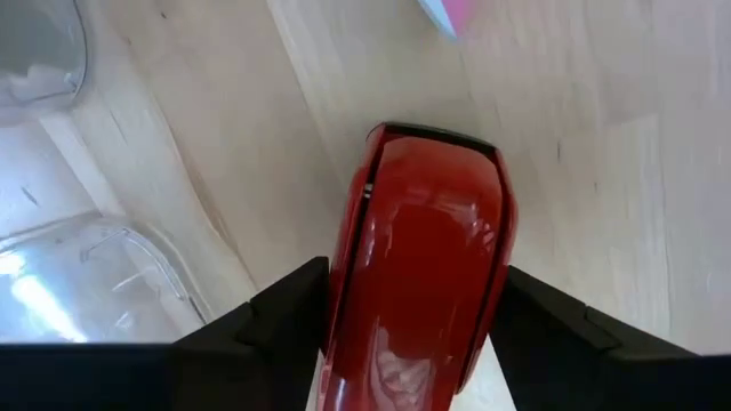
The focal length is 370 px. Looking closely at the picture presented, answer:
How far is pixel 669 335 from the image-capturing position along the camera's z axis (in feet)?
0.418

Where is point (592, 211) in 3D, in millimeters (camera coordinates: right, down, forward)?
(69, 1, 114)

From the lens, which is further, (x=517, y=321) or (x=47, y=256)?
(x=47, y=256)

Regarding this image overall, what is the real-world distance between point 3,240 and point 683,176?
244mm

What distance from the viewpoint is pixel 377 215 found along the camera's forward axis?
3.16 inches

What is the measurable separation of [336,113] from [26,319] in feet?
0.563

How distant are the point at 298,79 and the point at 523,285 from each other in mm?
84

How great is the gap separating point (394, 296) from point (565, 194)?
6.7 cm

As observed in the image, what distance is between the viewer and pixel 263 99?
4.48 inches

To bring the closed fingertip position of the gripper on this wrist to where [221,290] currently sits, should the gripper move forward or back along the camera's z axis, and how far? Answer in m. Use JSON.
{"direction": "forward", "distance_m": 0.035}

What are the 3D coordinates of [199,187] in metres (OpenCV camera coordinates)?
(-0.059, -0.007, 0.128)

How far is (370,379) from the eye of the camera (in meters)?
0.087

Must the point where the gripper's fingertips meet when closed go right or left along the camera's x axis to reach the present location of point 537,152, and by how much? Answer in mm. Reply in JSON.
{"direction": "right", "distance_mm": 40}

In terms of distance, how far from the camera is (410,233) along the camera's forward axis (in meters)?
0.080

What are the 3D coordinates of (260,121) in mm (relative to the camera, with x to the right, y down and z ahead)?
(-34, -28, 117)

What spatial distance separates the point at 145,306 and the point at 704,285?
206mm

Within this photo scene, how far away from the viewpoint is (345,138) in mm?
115

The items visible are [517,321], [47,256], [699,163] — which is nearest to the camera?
[517,321]

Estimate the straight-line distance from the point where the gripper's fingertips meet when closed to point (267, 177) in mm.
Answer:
55

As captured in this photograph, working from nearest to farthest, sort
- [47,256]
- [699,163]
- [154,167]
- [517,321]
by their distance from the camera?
[517,321], [699,163], [154,167], [47,256]

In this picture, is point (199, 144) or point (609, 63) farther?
point (199, 144)

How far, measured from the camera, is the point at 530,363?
77mm

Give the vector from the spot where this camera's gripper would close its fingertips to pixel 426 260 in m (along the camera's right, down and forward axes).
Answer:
(0.002, -0.008, -0.029)

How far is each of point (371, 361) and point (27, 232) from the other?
0.151 m

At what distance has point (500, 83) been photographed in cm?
10.3

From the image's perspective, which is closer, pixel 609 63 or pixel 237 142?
pixel 609 63

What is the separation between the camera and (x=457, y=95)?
10.6cm
